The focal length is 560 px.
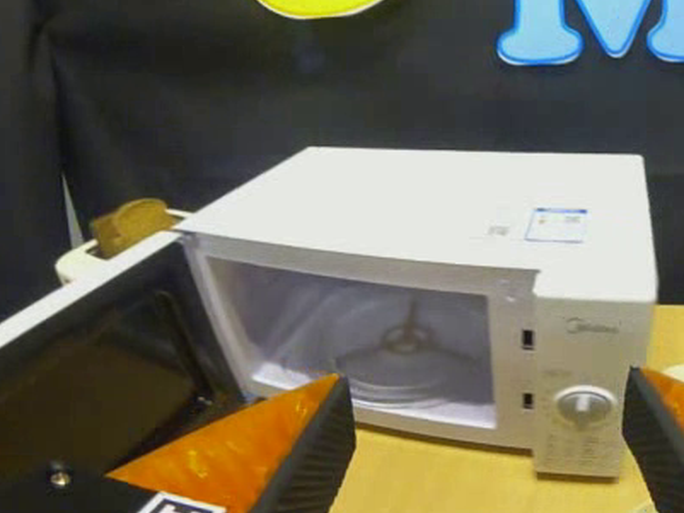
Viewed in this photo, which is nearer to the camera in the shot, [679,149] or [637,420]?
[637,420]

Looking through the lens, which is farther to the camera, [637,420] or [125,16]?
[125,16]

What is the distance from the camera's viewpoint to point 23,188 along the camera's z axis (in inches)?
34.41

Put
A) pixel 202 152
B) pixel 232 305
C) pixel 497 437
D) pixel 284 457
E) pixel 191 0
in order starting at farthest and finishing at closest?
pixel 202 152
pixel 191 0
pixel 232 305
pixel 497 437
pixel 284 457

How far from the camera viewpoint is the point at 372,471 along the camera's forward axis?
499 millimetres

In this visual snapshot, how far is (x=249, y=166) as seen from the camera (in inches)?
35.43

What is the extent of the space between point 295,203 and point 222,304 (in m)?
0.141

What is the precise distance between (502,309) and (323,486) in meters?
0.284

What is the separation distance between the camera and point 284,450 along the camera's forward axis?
0.123 m

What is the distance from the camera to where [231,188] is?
0.933 meters

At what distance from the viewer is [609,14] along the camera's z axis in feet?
1.880

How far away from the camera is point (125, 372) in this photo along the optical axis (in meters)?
0.472

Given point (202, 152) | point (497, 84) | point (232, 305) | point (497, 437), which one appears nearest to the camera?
point (497, 437)

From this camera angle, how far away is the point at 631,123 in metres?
0.629

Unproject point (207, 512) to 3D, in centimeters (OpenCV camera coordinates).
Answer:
(-2.8, 5.5, 9.1)

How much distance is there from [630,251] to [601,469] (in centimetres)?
22.5

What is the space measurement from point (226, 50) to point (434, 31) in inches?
13.58

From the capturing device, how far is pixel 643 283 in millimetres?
314

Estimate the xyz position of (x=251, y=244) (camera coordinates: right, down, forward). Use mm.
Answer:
(-79, -9, 470)

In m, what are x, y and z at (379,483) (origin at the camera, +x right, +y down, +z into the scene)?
(0.021, 0.248, 0.483)

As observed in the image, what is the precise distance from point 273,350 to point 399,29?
1.671 ft

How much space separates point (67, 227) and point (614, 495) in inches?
38.82

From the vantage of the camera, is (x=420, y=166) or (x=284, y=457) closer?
(x=284, y=457)
